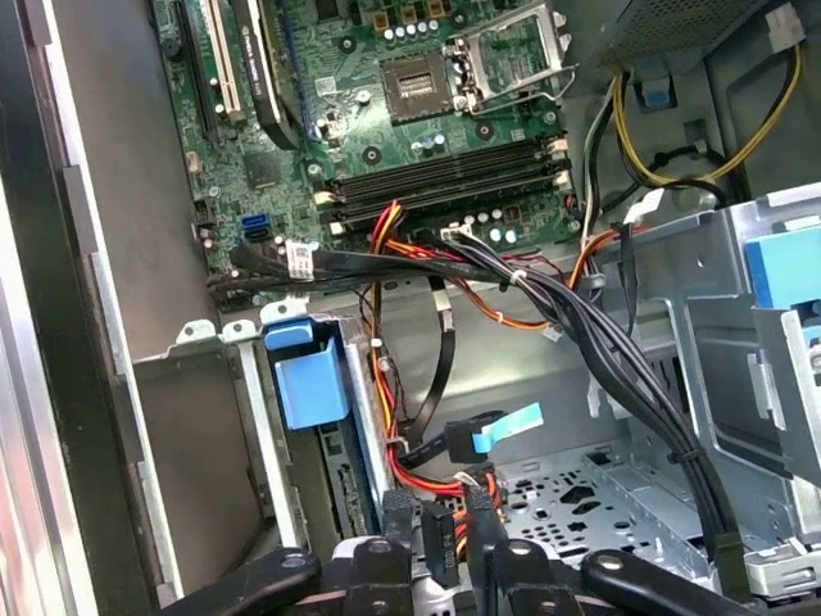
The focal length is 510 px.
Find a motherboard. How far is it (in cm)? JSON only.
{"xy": [323, 109], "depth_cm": 33.1}
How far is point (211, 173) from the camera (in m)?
0.330
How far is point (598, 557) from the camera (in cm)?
10.9
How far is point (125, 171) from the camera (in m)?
0.252
